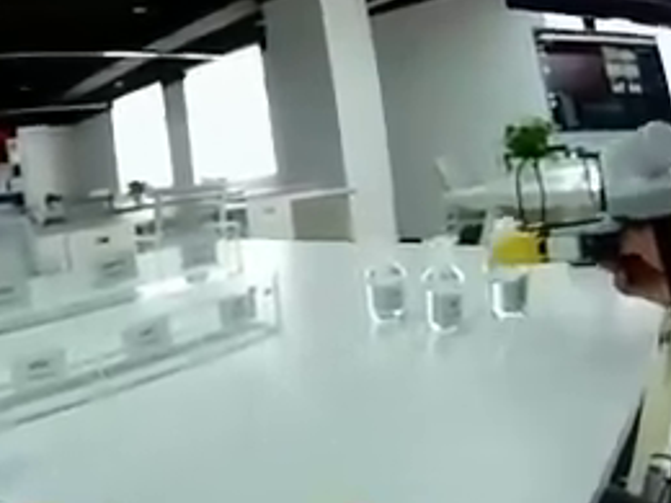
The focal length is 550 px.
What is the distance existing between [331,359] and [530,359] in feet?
0.60

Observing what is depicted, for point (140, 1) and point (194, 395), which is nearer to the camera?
point (194, 395)

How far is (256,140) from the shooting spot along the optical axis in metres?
5.28

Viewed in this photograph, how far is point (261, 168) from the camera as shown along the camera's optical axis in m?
5.28

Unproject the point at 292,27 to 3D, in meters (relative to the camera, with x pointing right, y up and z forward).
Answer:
(-0.319, 2.069, 4.732)

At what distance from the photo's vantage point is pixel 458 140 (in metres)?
5.28

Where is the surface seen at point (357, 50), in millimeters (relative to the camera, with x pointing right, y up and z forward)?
(267, 1854, 4839)

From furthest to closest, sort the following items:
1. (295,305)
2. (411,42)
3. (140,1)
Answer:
1. (411,42)
2. (140,1)
3. (295,305)

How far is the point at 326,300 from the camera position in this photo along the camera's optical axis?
725mm

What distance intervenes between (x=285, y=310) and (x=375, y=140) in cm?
444.9

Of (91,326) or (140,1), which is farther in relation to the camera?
(140,1)

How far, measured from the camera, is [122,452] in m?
0.33

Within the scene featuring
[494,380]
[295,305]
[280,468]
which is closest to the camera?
[280,468]

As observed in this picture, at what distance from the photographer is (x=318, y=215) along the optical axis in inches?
188.08

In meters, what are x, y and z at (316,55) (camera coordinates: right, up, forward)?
(-0.117, 1.741, 4.648)

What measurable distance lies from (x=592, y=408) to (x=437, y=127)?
5.29 meters

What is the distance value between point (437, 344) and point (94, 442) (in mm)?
322

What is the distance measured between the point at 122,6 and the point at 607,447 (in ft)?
16.59

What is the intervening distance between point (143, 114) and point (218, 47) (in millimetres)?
1106

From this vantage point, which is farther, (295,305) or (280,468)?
(295,305)

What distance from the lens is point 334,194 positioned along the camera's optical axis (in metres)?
4.42

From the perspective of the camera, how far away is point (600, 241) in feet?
1.39

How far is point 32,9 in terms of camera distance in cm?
377.4
